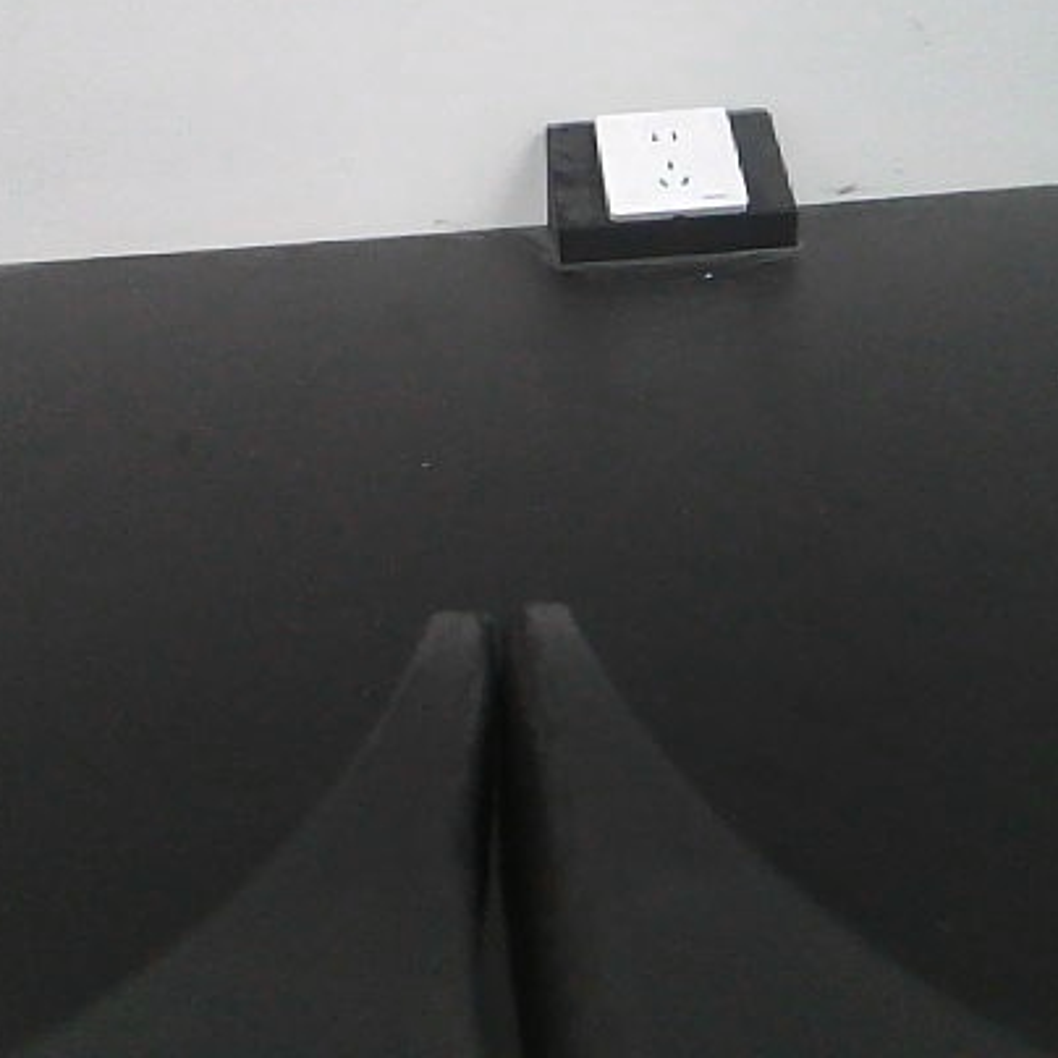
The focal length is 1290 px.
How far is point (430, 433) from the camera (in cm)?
58.3
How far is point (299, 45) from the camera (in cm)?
81.0
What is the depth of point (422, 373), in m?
0.644
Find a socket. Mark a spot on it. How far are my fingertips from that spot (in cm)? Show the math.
Where the fingertips would meet: pixel (499, 696), depth ≈ 12.0 cm
Socket: pixel (671, 187), depth ≈ 78.6 cm
Forward = object depth - fingertip depth = 78.6 - 12.0 = 66.6 cm
Right of the fingertips ≈ 10.6 cm
Down from the fingertips ≈ -14.3 cm
Total distance = √(forward² + right² + down²) = √(66.6² + 10.6² + (-14.3)²) = 68.9 cm
